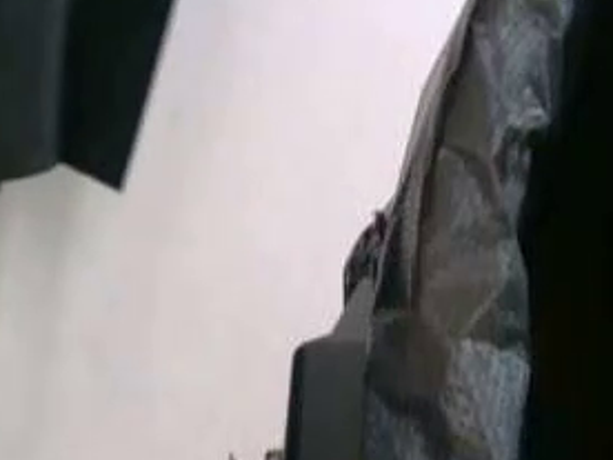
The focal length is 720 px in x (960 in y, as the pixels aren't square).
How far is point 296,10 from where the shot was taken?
1.657 feet

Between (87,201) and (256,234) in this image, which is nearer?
(87,201)

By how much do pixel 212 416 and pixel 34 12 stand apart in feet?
0.984

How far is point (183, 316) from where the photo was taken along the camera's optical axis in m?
0.520

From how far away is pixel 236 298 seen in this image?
0.550m

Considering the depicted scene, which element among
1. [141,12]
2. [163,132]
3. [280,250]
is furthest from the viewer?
[280,250]

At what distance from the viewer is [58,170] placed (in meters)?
0.430

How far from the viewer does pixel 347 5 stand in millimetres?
534

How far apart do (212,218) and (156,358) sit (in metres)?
0.085

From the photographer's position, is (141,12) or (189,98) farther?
(189,98)

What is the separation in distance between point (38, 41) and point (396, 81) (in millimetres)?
326

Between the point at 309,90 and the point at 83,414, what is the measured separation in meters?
0.235

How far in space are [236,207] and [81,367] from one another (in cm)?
13.6

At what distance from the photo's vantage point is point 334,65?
545 mm

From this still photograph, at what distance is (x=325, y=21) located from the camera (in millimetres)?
526

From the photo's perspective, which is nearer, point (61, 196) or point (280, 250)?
point (61, 196)

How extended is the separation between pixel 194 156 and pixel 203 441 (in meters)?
0.185

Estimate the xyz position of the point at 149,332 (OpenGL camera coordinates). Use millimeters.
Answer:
(-109, -54, -504)

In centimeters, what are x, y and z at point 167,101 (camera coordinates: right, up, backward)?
(-8.6, 5.9, -45.8)

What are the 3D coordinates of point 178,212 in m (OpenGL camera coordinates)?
(-0.085, 0.008, -0.491)

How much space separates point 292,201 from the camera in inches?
22.09

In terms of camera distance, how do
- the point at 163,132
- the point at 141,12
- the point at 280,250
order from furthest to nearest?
the point at 280,250 → the point at 163,132 → the point at 141,12

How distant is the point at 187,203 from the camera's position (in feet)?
1.615
